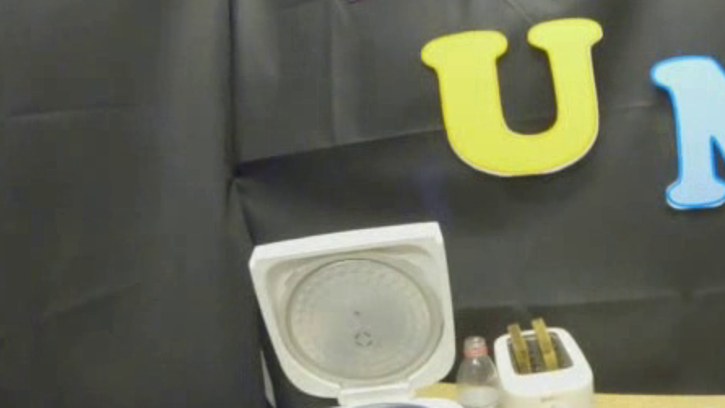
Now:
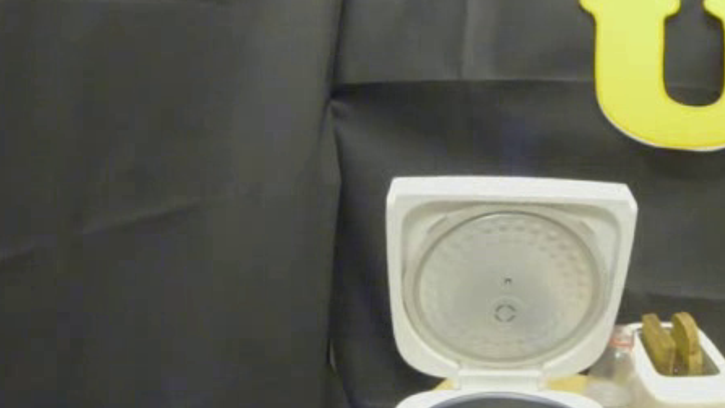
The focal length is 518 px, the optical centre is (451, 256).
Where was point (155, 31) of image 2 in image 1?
[73, 140]
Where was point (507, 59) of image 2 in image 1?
[371, 119]
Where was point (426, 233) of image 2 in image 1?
[285, 286]
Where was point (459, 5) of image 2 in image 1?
[326, 76]
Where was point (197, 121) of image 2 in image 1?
[121, 211]
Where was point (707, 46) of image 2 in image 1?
[538, 76]
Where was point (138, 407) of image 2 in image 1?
out of view
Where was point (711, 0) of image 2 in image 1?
[534, 34]
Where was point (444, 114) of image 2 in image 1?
[327, 175]
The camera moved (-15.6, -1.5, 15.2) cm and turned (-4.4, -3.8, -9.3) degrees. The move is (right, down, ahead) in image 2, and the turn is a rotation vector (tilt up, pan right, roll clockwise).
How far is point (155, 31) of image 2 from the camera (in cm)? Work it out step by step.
Match in image 1: (73, 140)
Lens distortion: too large to triangulate
Depth ≈ 72.2 cm
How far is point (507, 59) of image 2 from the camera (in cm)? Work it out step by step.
Match in image 1: (371, 119)
Lens distortion: too large to triangulate
Depth ≈ 97.8 cm
